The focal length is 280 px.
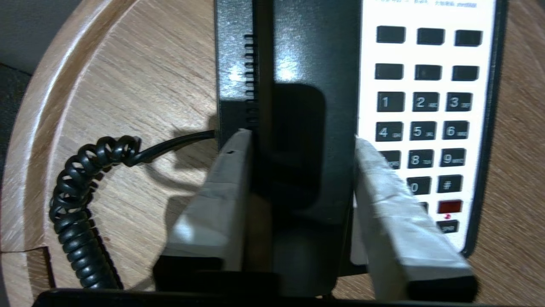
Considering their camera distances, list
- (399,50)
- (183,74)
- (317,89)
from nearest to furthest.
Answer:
(317,89), (399,50), (183,74)

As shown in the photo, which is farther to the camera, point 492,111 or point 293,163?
point 492,111

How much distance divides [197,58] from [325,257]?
0.414 ft

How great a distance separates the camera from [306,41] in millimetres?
85

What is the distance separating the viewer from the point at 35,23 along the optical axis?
14.6 centimetres

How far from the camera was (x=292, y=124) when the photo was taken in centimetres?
9.1

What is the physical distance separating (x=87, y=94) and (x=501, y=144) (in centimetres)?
27.6

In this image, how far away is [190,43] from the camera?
0.518 feet

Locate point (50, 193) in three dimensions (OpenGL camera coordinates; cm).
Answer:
(-12.1, -2.0, -15.0)

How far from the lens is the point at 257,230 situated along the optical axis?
0.314 feet

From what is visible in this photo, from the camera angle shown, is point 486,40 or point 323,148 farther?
point 486,40

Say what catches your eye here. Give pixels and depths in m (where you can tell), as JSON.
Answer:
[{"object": "phone handset", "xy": [307, 85], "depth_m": 0.088}, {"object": "coiled cord", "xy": [76, 204]}, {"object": "keys", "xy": [429, 124], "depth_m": 0.146}]

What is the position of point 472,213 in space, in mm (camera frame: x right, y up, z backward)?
(117, -34, -162)

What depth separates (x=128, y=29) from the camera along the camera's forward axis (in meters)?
0.156

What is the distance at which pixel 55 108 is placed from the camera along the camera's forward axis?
0.494 feet

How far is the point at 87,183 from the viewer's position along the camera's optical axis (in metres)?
0.147

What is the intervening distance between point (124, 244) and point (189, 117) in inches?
3.31

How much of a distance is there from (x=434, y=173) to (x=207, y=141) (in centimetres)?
12.9
